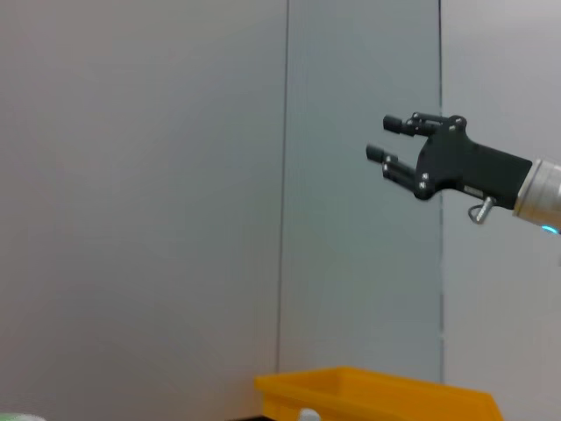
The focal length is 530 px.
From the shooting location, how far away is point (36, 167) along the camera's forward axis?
17.40 inches

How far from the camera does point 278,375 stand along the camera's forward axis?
0.565 metres

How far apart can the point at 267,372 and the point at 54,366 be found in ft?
0.811

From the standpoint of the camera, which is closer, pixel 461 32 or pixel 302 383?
pixel 302 383

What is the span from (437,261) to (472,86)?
308 mm

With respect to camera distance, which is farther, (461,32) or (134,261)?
(461,32)

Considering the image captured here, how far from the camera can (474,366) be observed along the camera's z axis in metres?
0.874

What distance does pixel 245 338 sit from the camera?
0.589m

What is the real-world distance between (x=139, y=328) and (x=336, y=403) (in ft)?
0.624

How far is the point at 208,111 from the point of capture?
1.884 feet

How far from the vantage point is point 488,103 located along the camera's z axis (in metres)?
0.905

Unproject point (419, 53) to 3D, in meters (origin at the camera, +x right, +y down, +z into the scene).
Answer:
(0.247, -0.271, 0.916)

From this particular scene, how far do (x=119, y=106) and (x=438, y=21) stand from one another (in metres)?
0.695

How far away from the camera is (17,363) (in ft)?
1.383

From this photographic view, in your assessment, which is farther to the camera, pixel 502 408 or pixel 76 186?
pixel 502 408

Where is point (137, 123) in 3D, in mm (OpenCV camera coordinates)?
(-131, -86, 511)

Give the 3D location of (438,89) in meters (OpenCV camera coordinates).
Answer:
(0.293, -0.221, 0.958)

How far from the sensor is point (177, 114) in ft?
1.789

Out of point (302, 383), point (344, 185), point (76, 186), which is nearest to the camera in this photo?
point (76, 186)

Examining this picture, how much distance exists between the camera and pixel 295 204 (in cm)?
66.4

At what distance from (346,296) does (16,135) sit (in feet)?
1.502

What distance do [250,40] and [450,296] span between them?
55.3cm

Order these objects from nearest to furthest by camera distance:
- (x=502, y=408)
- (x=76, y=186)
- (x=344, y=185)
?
(x=76, y=186)
(x=344, y=185)
(x=502, y=408)
